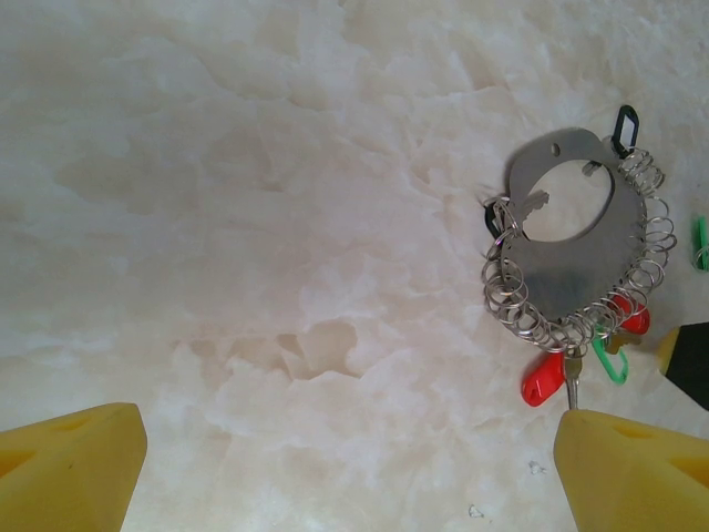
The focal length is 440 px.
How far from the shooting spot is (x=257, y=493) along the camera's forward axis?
0.594 feet

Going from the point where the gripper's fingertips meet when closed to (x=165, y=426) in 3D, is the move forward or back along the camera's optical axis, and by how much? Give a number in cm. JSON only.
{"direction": "forward", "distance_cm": 7.4}

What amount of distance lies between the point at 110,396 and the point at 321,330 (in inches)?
3.50

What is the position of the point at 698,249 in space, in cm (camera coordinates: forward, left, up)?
(37.7, -30.8, 1.7)

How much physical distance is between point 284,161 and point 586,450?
0.163m

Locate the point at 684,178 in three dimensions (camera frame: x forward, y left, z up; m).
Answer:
(0.378, -0.296, 0.080)

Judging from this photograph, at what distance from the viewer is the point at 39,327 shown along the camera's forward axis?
151mm

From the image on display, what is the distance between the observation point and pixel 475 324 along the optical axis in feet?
0.810

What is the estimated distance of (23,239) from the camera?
15.2cm

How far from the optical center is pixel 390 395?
0.216 meters

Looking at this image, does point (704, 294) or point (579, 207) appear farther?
point (704, 294)

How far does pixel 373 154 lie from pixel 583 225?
0.570 ft

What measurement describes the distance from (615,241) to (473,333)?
15.7cm

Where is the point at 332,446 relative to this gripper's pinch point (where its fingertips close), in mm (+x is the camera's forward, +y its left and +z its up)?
(106, 7, -47)

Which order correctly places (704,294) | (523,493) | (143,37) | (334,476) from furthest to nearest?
(704,294) > (523,493) > (334,476) > (143,37)

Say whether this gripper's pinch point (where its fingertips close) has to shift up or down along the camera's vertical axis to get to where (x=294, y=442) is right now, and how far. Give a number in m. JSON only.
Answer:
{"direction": "down", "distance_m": 0.042}

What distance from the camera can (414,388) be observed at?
223 millimetres

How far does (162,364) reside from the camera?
169mm

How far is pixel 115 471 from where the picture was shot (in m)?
0.085

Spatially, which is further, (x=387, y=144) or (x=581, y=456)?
(x=387, y=144)

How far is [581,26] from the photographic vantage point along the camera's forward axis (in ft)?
1.065

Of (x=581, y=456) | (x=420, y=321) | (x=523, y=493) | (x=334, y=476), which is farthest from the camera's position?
(x=523, y=493)

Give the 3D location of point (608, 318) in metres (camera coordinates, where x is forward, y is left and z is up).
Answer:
(0.305, -0.184, -0.034)

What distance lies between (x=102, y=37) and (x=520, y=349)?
0.261 metres

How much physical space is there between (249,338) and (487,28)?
0.242m

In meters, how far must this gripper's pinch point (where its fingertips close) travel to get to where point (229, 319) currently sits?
0.103

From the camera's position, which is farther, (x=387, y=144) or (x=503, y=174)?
(x=503, y=174)
